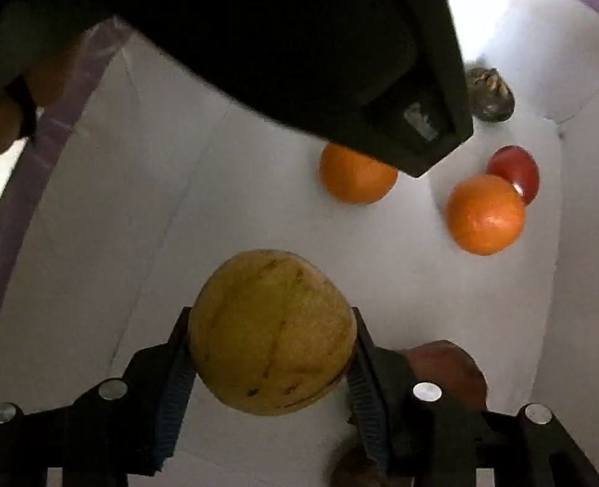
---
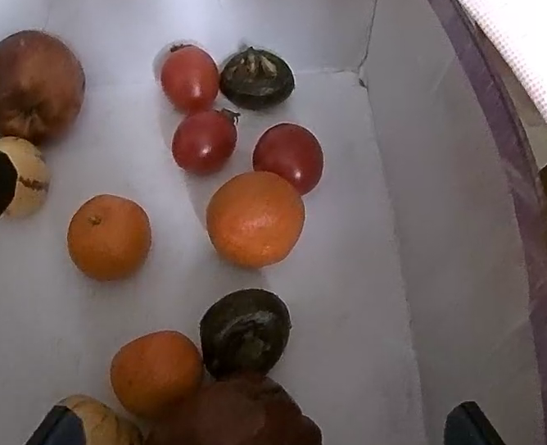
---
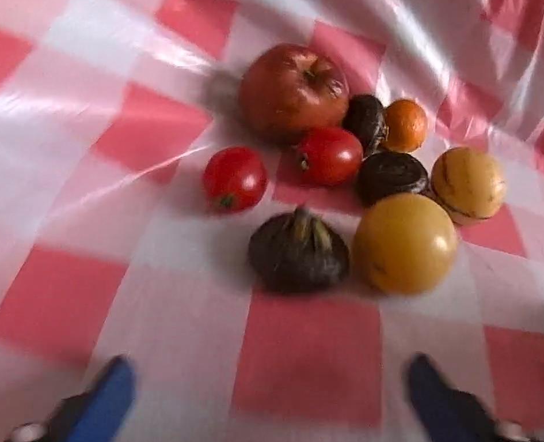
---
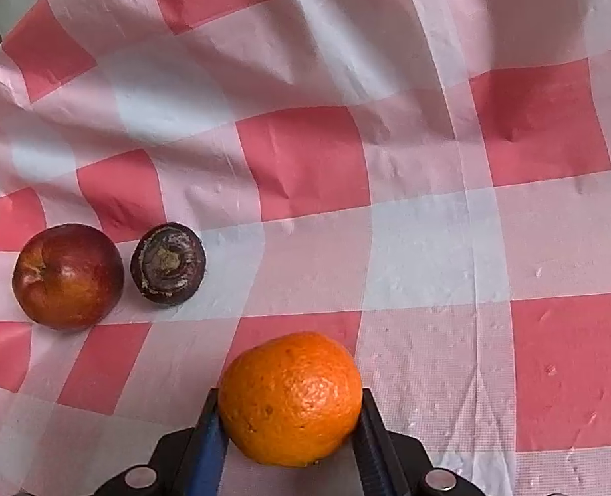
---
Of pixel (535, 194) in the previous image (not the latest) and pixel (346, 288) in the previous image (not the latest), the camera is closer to pixel (346, 288) in the previous image (not the latest).
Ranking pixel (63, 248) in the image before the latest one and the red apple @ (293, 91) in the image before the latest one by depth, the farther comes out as the red apple @ (293, 91) in the image before the latest one.
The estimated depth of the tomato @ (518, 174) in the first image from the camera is 19.2 cm.
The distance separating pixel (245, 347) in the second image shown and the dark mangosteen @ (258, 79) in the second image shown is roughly 14.9 cm.
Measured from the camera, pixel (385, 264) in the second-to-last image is 13.7 cm away.
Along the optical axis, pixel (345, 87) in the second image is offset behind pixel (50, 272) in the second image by 5.9 cm.
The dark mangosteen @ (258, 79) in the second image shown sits 27.4 cm from the camera.
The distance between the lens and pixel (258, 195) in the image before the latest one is 16.9 cm.
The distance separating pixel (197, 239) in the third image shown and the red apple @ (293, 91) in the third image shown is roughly 9.4 cm.
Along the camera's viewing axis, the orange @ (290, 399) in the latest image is 9.1 cm out.
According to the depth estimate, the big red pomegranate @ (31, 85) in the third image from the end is 24.1 cm from the camera.
